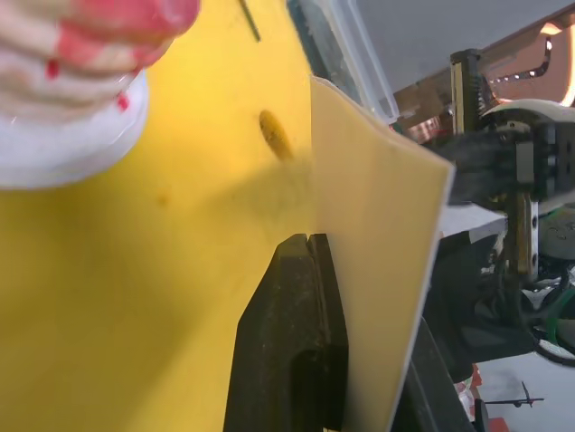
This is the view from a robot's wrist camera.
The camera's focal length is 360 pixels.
Prompt: Between the spot at pixel column 140, row 16 and the spot at pixel column 356, row 56, what's closest to the camera?
a. the spot at pixel column 356, row 56
b. the spot at pixel column 140, row 16
Response: b.

Prompt: Is the spot at pixel column 88, row 68 or is the spot at pixel column 165, row 191 the farther one from the camera?
a. the spot at pixel column 88, row 68
b. the spot at pixel column 165, row 191
Response: b.

Prompt: Quick sanity check: the spot at pixel column 224, row 282 more than 9.2 centimetres out from the camera?
a. No
b. Yes
Response: b.

Prompt: How much distance separates the camera from the spot at pixel column 42, row 83?
a. 5.0 centimetres
b. 16.8 centimetres
c. 2.7 centimetres
d. 9.1 centimetres
Response: d.

Prompt: Estimate depth: the spot at pixel column 280, row 247.
a. 3.8 centimetres
b. 8.1 centimetres
c. 0.9 centimetres
d. 1.8 centimetres
Response: b.

